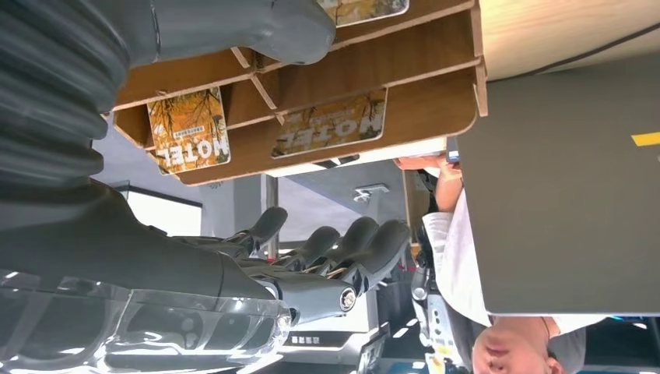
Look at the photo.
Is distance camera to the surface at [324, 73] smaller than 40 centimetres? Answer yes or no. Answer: yes
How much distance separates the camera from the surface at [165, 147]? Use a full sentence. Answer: The surface at [165, 147] sits 18.5 centimetres from the camera.
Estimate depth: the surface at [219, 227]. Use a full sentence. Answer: The surface at [219, 227] appears at a camera distance of 136.8 centimetres.
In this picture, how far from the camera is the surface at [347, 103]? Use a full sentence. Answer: The estimated depth of the surface at [347, 103] from the camera is 15.7 centimetres.
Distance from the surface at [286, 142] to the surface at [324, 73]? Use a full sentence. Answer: In the real scene, the surface at [324, 73] and the surface at [286, 142] are separated by 3.9 centimetres, point to point.
